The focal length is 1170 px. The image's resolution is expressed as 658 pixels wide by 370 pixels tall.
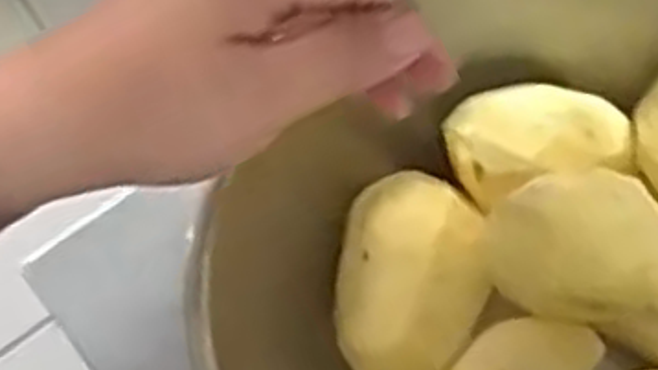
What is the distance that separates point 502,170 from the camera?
0.535 m

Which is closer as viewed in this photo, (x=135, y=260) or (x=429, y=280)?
(x=429, y=280)

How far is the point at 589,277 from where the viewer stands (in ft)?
1.547

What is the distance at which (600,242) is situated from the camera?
1.518 feet

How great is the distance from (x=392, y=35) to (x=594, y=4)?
0.187 metres

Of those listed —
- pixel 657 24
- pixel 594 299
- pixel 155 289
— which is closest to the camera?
pixel 594 299

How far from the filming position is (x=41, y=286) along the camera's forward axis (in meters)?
0.616

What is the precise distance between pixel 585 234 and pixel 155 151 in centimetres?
18.0

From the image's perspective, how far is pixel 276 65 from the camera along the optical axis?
376 millimetres

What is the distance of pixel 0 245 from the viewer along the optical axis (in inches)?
24.58

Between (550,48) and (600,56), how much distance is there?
0.080 feet

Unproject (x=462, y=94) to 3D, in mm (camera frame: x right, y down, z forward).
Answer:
(65, -44, 567)

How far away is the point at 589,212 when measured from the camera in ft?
1.519

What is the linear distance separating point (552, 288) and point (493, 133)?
0.279 ft

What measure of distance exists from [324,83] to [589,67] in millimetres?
223

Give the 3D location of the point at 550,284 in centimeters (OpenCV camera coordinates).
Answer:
(9.3, 4.1, 48.4)

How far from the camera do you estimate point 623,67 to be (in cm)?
56.0

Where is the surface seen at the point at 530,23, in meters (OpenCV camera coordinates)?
(0.095, -0.077, 0.554)

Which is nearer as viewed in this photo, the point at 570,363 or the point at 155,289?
the point at 570,363

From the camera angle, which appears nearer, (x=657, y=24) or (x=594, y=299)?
(x=594, y=299)

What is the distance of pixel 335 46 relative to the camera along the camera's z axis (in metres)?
0.385

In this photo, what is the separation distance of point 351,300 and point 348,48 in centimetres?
17.7

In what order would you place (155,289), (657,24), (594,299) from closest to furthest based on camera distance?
(594,299) < (657,24) < (155,289)
